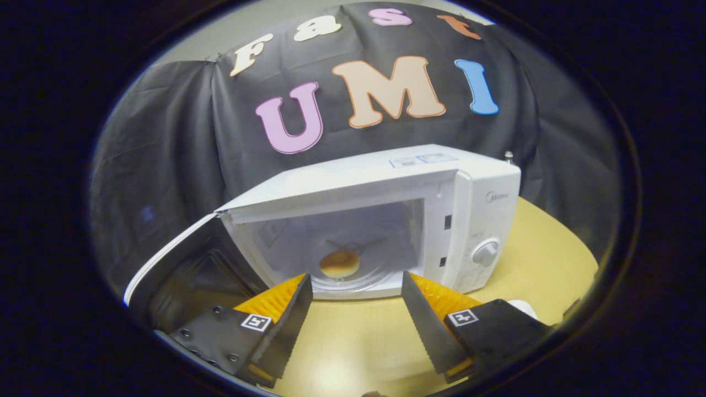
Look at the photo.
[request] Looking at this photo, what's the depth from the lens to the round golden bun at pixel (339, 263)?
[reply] It's about 329 mm away.
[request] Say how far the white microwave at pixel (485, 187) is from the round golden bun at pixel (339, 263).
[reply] Close to 290 mm.
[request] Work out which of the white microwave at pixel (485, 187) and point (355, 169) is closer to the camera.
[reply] The white microwave at pixel (485, 187) is in front.
